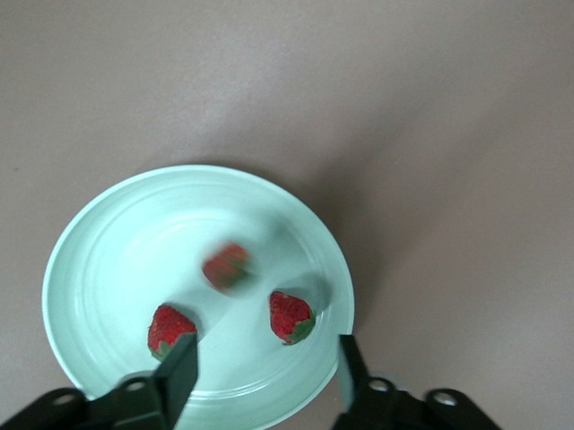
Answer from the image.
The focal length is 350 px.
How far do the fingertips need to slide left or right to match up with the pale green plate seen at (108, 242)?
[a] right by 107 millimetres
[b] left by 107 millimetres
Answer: b
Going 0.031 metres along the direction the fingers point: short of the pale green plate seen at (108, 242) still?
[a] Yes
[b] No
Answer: a
